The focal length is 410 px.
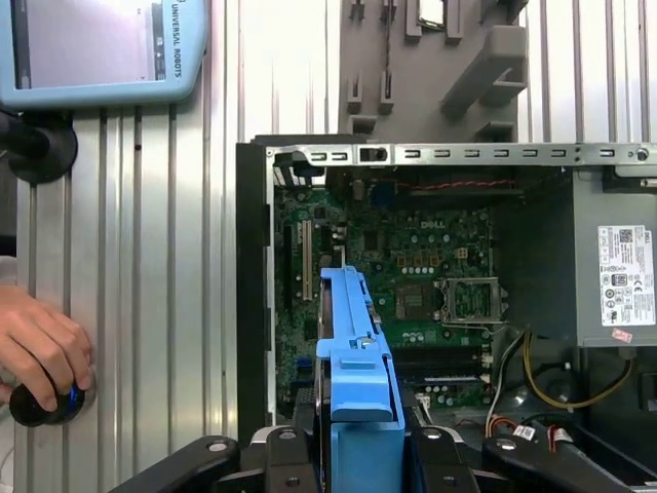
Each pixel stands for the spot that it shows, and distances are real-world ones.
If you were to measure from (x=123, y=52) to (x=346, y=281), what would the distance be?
388 mm

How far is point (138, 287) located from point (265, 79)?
11.09 inches

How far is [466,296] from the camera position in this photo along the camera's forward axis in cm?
44.6

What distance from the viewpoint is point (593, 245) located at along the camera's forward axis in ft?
1.024

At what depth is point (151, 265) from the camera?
1.527ft

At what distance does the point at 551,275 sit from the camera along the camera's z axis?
13.53 inches

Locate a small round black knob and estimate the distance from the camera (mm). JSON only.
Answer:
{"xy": [27, 409], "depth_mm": 405}

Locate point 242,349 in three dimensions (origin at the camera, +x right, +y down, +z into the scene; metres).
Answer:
(-0.059, 0.070, 0.288)

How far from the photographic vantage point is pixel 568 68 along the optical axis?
0.482m

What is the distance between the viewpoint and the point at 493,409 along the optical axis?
1.441 feet

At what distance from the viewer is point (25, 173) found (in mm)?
459

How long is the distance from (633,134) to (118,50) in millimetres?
601

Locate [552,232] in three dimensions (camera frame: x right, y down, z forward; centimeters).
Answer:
(19.1, -1.6, 34.1)

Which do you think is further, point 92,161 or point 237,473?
point 92,161

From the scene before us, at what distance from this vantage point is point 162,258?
46.6cm

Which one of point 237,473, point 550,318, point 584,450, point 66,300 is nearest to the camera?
point 237,473

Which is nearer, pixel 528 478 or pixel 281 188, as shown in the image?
pixel 528 478

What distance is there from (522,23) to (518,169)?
0.942ft
